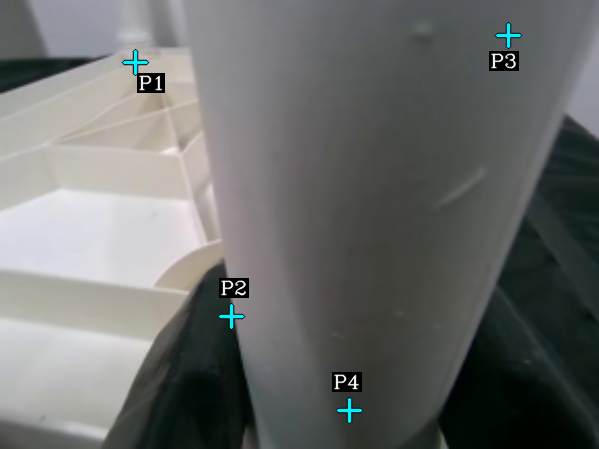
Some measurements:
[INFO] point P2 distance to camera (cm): 6.3
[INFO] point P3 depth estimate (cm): 3.9
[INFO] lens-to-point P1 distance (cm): 46.4
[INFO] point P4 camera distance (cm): 5.5
